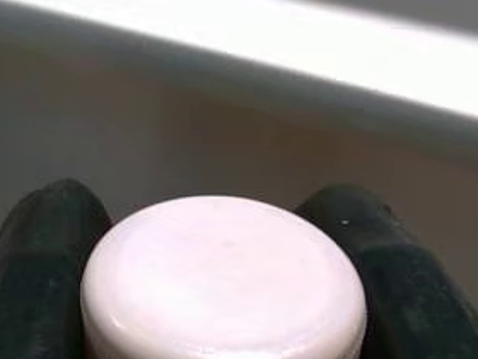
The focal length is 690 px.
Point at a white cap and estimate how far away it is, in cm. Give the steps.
Position in the image: (222, 293)
Endpoints: (89, 348), (361, 348)
Apparent size = 361 − 89 = 272 px
True size ≈ 2.5 cm
Distance = focal length × true size ÷ apparent size = 690 × 2.5 ÷ 272 = 6.3 cm
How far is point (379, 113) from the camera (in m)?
0.128
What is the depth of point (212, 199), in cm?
8.0
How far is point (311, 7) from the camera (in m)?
0.149
